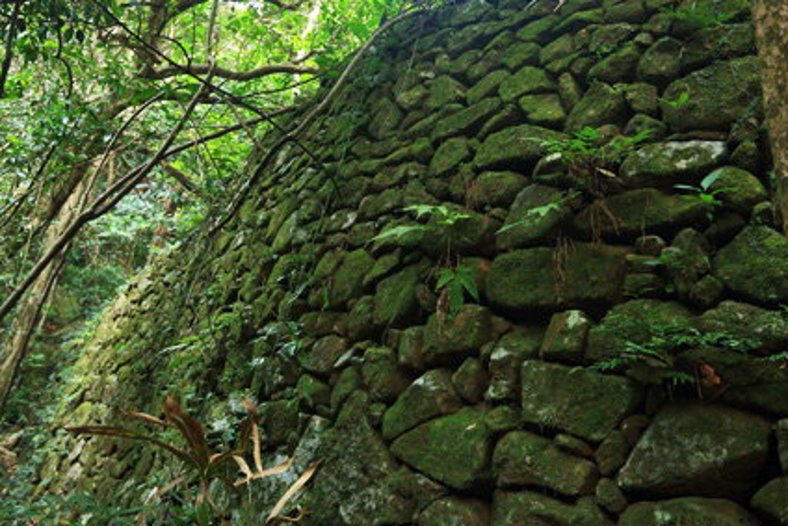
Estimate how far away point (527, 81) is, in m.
2.834
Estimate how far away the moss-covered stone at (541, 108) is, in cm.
265.5
